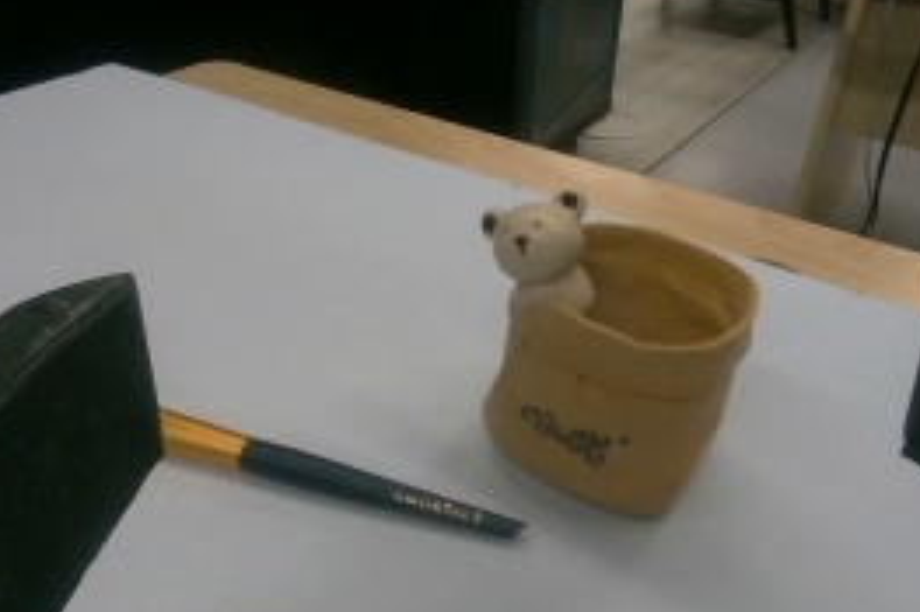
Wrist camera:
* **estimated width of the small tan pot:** 7.2 cm
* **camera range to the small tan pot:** 22.6 cm
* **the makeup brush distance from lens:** 26.4 cm
